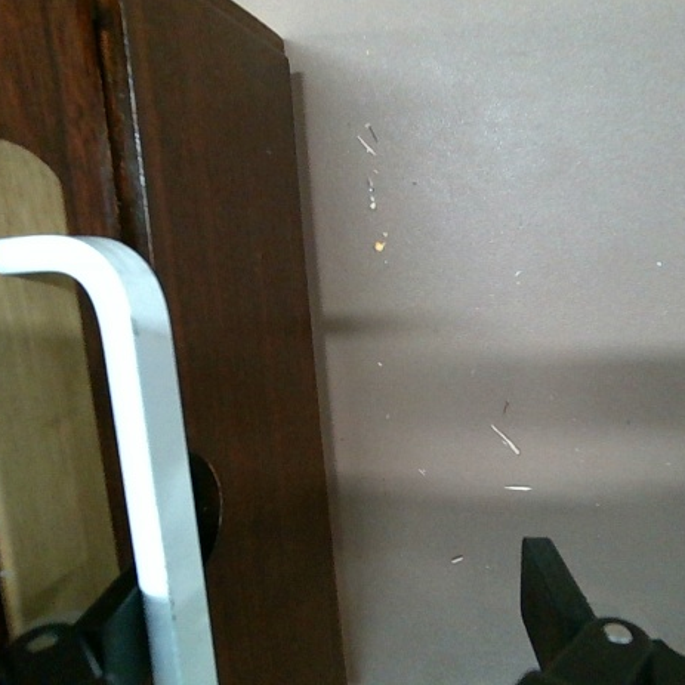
- The white U-shaped bar handle: lateral and vertical shift needed to align the TCP? Use a full sentence.
- The planar move that aligns the end effector with the white U-shaped bar handle is 4.2 cm to the left and 7.6 cm up.
- What depth does the camera see the white U-shaped bar handle at? Use a full sentence.
- From the viewpoint of this photo, the white U-shaped bar handle is 11.3 cm away.
